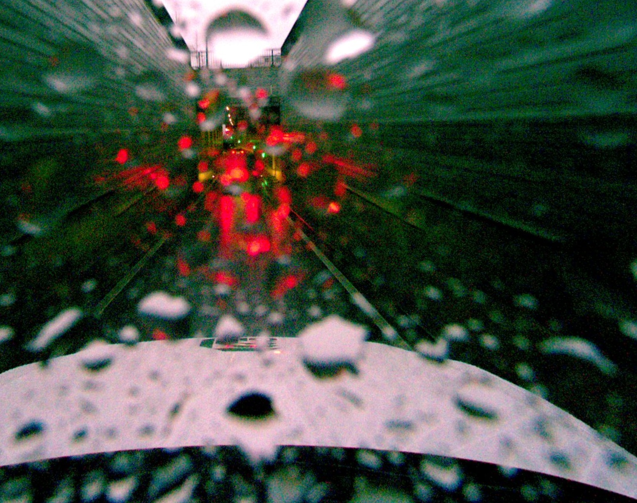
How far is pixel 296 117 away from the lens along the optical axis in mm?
19195

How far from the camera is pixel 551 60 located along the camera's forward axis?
4034 millimetres

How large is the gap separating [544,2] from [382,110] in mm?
4436

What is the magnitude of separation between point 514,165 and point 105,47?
6.65m

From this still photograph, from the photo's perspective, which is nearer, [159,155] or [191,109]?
[159,155]

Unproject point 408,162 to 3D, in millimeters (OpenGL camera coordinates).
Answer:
(1313, 1354, -7440)

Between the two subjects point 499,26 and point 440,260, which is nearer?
point 499,26

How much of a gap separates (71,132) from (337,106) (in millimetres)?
7370

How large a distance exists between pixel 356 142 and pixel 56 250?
22.2 feet

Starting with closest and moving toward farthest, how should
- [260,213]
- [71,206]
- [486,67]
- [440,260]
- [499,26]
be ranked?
[499,26], [486,67], [71,206], [440,260], [260,213]

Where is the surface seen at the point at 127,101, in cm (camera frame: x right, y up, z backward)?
(-394, 298, -887)

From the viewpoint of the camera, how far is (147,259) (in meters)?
7.24

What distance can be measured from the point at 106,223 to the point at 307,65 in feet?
34.9

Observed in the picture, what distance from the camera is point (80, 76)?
6.01 m

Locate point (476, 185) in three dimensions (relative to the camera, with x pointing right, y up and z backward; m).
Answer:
(1.67, 0.75, -5.52)

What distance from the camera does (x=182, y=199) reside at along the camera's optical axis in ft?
57.6

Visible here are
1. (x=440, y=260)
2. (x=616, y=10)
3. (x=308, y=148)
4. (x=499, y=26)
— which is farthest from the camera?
(x=308, y=148)

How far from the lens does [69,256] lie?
19.5 feet

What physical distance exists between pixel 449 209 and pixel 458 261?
2.13 feet

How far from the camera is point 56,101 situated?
5186mm

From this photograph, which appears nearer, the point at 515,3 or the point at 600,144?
the point at 600,144

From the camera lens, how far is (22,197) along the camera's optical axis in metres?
4.41

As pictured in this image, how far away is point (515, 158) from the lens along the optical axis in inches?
186
